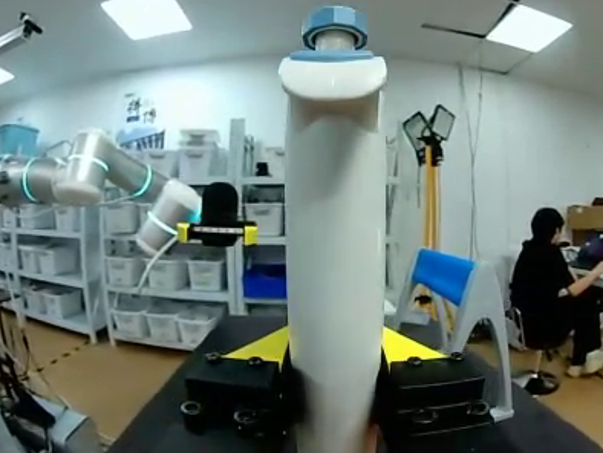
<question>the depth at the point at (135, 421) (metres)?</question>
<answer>0.42 m</answer>
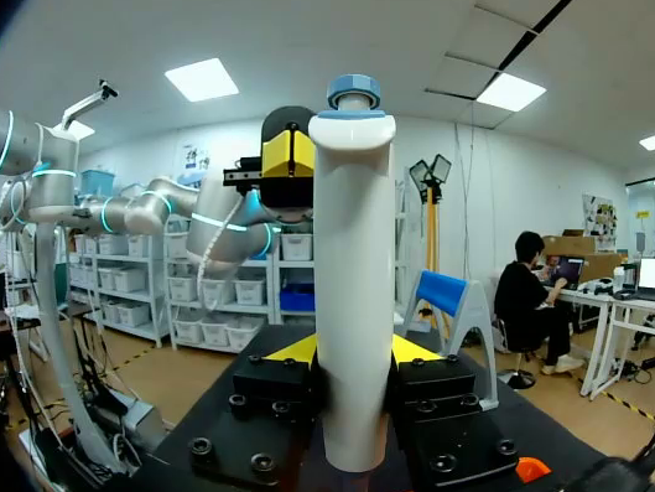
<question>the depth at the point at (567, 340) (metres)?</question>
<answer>1.29 m</answer>
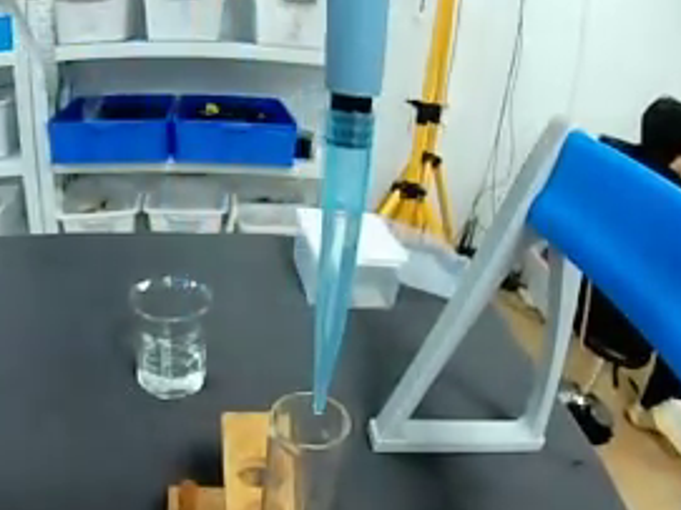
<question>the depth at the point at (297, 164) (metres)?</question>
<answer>1.91 m</answer>
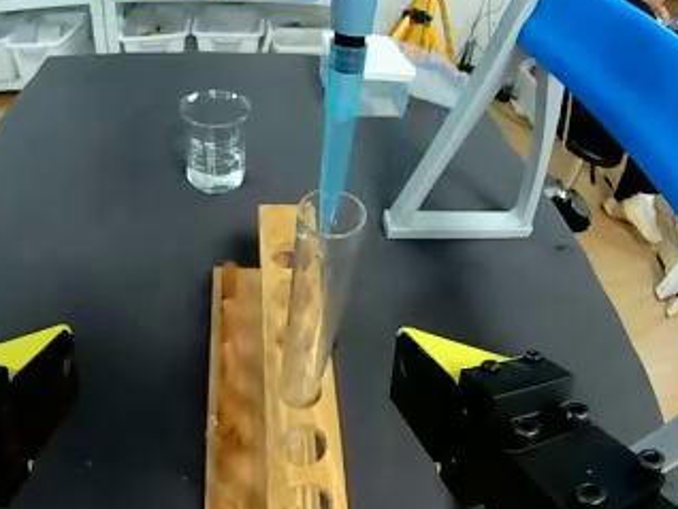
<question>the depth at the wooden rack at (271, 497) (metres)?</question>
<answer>0.18 m</answer>
